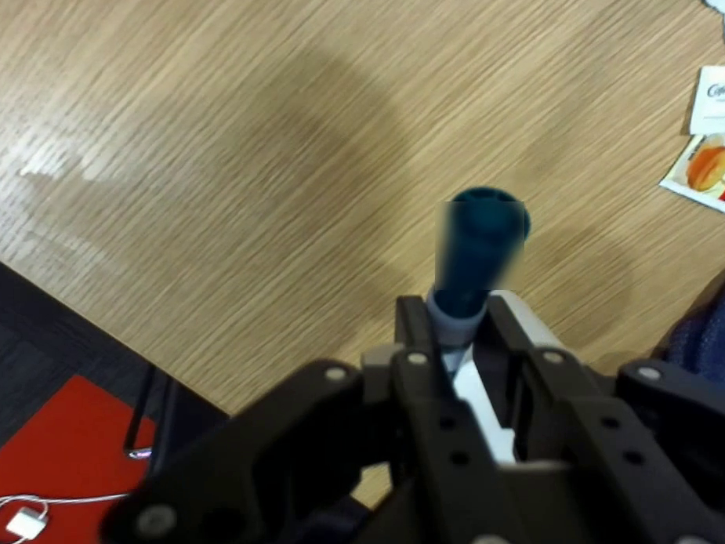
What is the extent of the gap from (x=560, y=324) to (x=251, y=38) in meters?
0.271

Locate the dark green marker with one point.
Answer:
(474, 257)

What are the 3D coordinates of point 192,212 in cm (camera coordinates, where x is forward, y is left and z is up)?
(34.3, 10.2, 3.6)

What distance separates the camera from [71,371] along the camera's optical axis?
4.117 ft

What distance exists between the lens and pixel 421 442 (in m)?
0.093

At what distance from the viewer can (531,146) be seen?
341 millimetres

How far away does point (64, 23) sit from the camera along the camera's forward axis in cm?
29.0

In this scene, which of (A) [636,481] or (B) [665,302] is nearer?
(A) [636,481]

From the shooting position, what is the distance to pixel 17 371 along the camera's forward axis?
124.4cm

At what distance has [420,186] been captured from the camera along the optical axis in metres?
0.347

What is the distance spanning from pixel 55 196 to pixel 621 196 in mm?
341

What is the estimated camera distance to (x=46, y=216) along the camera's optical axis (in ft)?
1.106

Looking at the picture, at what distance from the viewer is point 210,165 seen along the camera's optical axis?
1.086ft

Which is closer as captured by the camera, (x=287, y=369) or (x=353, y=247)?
(x=353, y=247)

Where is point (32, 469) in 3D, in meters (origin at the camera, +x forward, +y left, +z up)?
(1.370, 0.799, -0.478)

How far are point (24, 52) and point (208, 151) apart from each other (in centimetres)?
10.4

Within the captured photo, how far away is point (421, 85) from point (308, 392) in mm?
246

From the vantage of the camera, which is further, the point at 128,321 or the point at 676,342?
the point at 676,342
